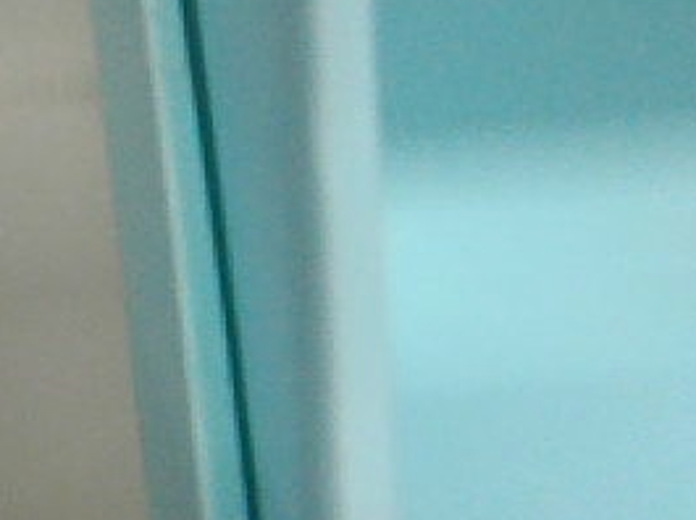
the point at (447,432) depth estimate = 0.233 m
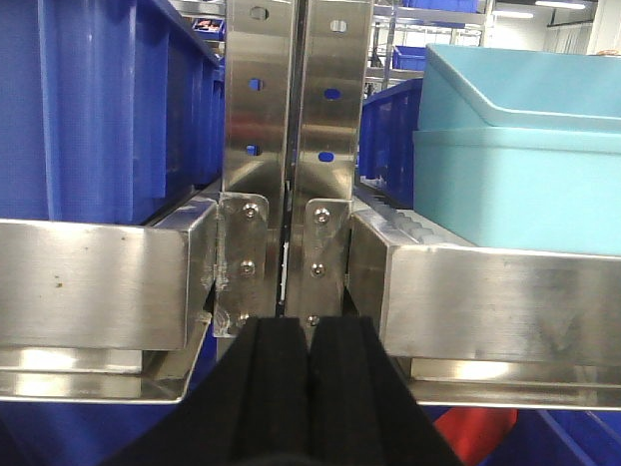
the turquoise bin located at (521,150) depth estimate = 0.372 m
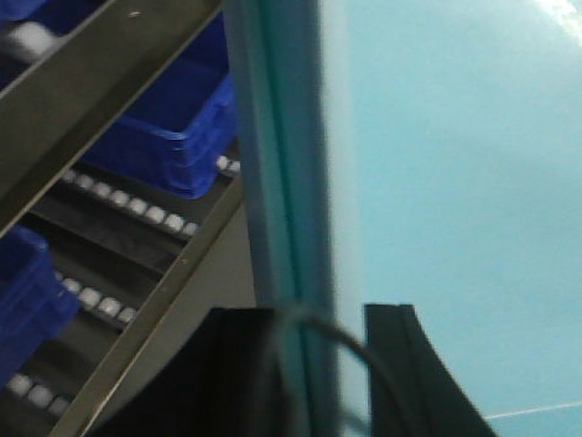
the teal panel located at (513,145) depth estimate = 0.200 m
